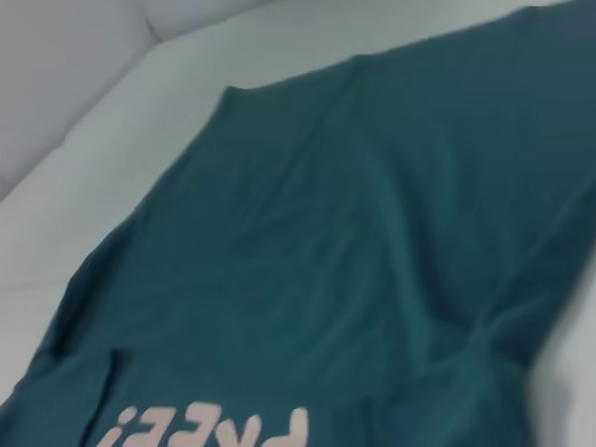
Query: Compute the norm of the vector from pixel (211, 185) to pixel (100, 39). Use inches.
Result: 22.8 inches.
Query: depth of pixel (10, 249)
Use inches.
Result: 36.2 inches.
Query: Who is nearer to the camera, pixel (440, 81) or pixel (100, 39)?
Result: Pixel (440, 81).
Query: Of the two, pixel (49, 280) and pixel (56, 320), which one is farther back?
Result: Pixel (49, 280).
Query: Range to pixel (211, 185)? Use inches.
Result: 30.1 inches.
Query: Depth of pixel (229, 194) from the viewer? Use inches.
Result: 28.6 inches.
